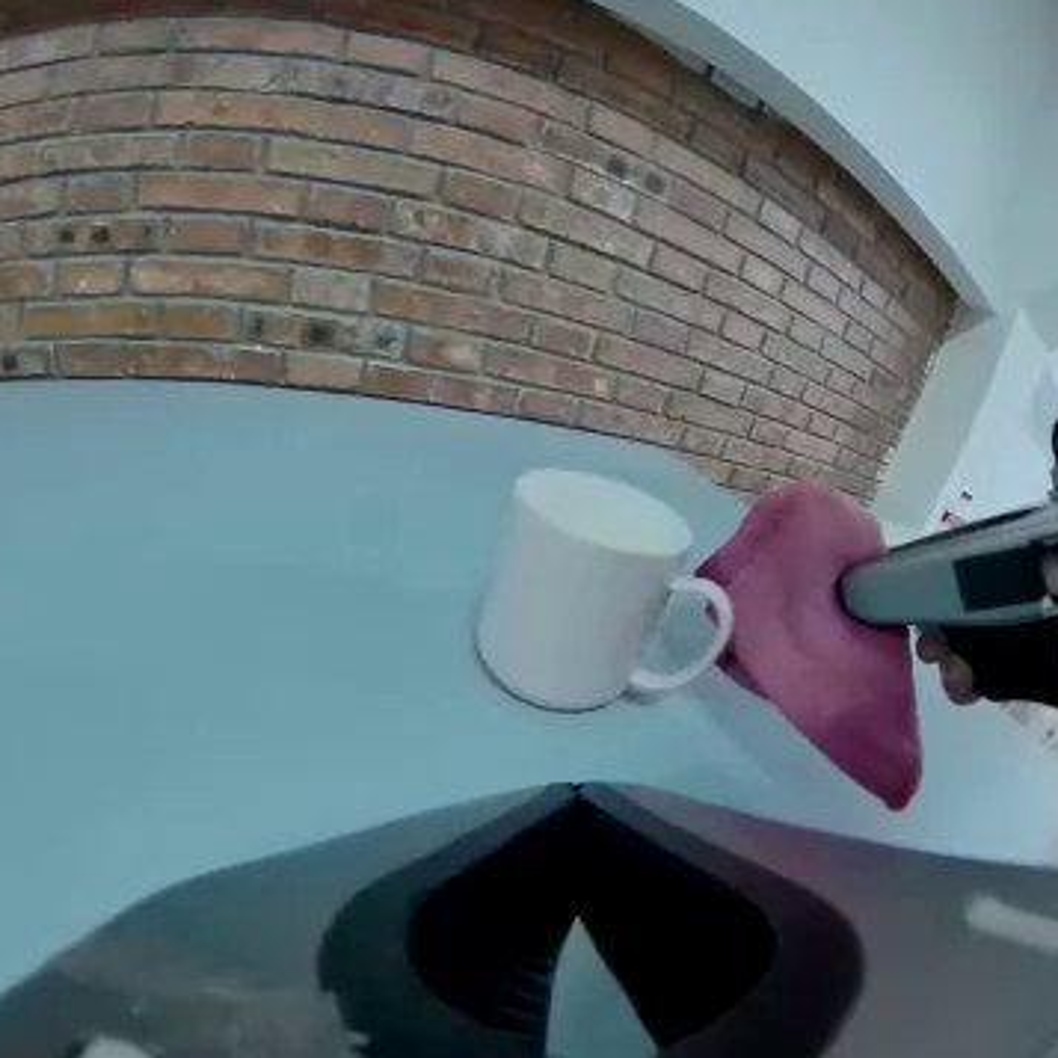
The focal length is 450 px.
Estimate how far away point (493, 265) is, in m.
0.584
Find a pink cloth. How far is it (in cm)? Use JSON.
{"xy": [837, 674], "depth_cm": 16.5}
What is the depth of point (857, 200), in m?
0.682
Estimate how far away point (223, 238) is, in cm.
43.8
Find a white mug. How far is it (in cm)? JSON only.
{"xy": [576, 600], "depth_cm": 17.1}
